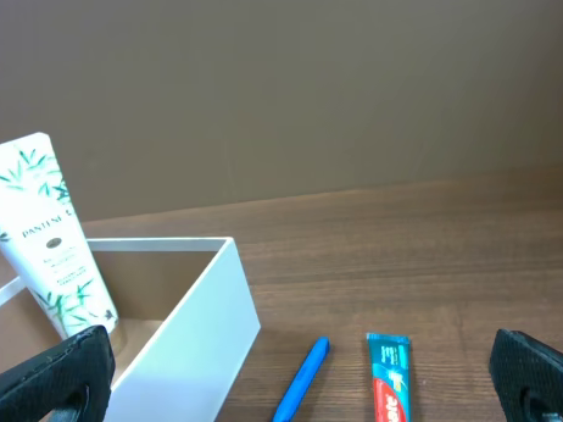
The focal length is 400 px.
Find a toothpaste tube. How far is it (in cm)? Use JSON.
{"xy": [390, 346], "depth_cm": 31.7}
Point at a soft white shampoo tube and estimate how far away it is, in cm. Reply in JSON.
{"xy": [5, 178], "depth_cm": 29.6}
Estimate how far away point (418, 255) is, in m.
0.438
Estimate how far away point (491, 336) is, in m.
0.320
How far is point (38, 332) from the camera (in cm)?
34.9
